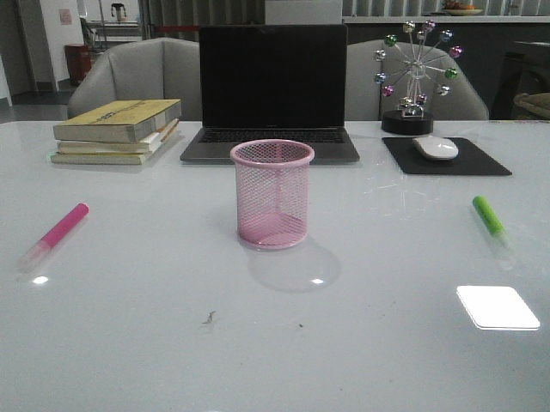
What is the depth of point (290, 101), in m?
0.882
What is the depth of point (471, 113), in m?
1.009
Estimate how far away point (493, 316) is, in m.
0.358
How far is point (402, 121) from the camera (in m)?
0.867
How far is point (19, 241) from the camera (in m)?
0.478
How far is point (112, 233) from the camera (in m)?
0.497
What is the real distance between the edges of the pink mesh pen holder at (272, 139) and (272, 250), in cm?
13.0
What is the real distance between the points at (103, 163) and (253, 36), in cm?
39.5
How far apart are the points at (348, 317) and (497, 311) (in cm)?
12.9
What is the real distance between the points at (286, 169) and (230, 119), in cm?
51.0
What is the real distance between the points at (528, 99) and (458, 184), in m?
1.314
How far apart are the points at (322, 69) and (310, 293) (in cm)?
60.1
